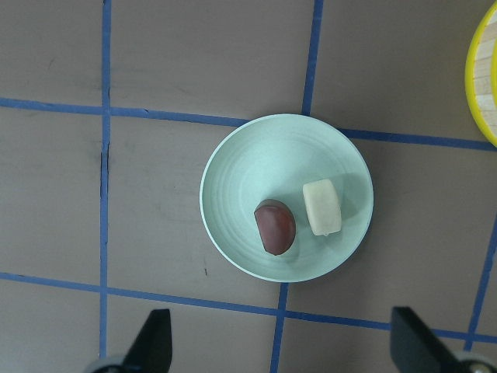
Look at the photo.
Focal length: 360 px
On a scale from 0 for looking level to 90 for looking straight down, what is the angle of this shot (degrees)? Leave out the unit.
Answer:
78
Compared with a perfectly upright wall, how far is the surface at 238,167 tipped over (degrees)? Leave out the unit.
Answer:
83
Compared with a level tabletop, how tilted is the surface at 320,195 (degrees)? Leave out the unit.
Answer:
33
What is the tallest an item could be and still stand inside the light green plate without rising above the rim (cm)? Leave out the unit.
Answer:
2.4
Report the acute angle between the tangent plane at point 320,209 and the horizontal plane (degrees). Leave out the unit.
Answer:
10
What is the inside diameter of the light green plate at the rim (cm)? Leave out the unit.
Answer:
19.0
